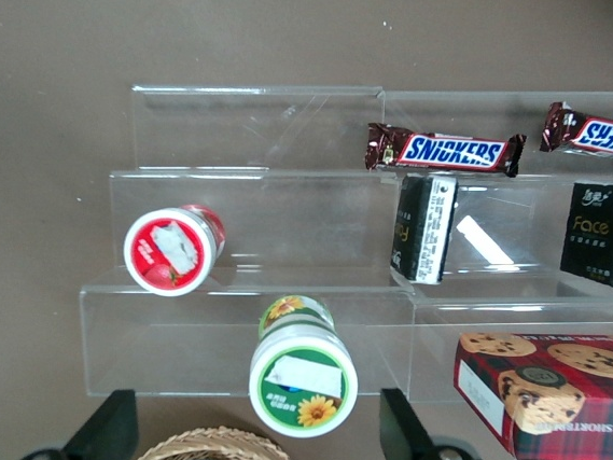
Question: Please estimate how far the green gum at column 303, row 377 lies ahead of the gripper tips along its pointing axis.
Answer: 4.9 centimeters

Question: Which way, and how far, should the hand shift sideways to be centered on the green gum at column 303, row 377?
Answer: 1.8 centimeters to the right

